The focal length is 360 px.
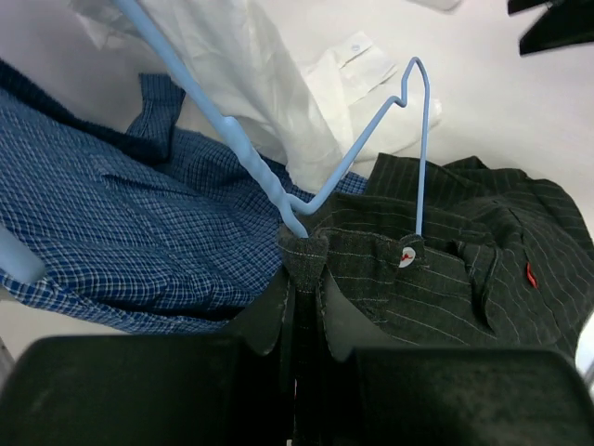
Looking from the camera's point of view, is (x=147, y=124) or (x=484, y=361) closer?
(x=484, y=361)

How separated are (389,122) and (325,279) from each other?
42.4 cm

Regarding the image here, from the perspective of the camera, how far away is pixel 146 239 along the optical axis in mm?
308

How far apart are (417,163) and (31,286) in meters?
0.381

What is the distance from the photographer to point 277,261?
405mm

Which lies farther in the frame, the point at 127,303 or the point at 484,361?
the point at 127,303

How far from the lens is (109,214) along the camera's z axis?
0.295 metres

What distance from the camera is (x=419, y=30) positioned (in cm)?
54.2

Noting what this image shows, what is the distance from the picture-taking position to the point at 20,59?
510 millimetres

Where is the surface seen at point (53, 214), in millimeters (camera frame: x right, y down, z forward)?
(-165, -6, 237)

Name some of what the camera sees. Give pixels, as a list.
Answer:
- light-blue wire hanger (249, 156)

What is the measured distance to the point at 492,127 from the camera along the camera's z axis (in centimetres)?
46.2

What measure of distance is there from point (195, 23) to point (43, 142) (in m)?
0.183

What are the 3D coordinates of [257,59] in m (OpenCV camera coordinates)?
(-0.029, -0.106, 0.234)

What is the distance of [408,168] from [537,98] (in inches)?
7.90

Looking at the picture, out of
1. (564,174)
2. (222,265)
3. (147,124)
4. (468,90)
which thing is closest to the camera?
(222,265)

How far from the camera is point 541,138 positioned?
0.440 m

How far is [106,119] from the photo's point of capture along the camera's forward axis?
0.644 meters
